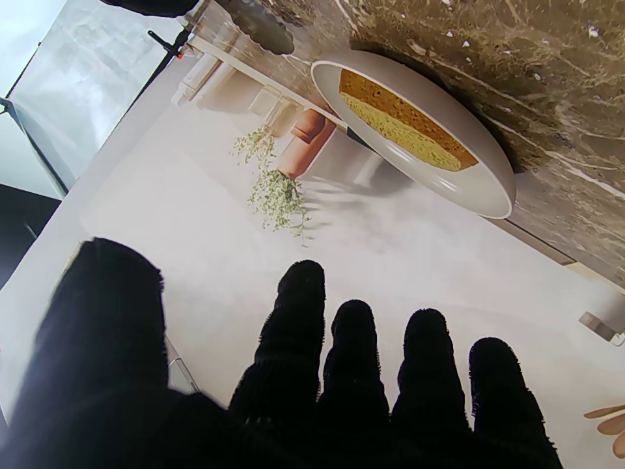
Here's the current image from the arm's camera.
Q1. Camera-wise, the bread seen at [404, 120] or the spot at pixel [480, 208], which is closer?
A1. The bread seen at [404, 120]

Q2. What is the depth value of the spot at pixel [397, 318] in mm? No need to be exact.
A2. 639 millimetres

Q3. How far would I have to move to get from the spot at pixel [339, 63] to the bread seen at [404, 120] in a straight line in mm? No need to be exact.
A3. 78 millimetres

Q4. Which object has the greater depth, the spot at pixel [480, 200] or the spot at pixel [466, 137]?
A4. The spot at pixel [480, 200]

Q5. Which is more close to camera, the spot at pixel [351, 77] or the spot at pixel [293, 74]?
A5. The spot at pixel [351, 77]

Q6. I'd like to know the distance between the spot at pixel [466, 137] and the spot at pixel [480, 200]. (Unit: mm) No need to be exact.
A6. 164 millimetres

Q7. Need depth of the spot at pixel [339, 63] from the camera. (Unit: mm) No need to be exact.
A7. 297 millimetres

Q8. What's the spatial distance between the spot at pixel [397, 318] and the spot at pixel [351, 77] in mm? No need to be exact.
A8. 442 millimetres

